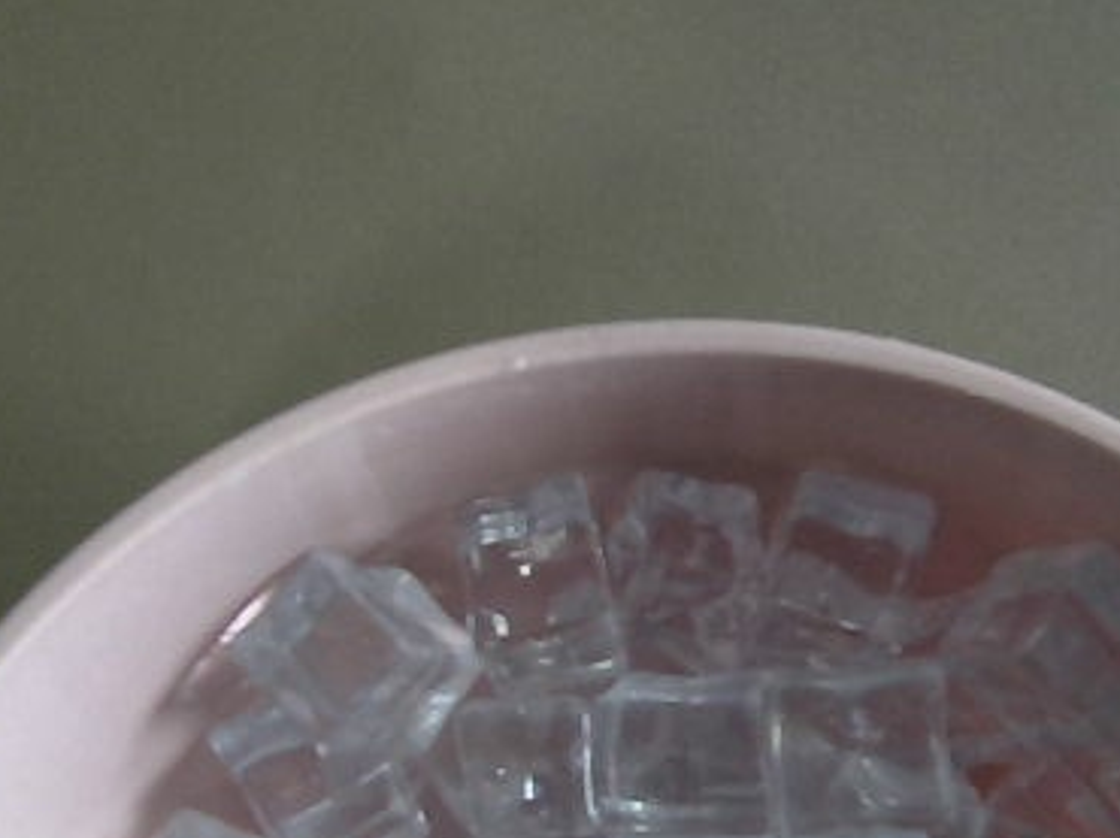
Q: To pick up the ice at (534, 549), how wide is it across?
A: 2.0 centimetres
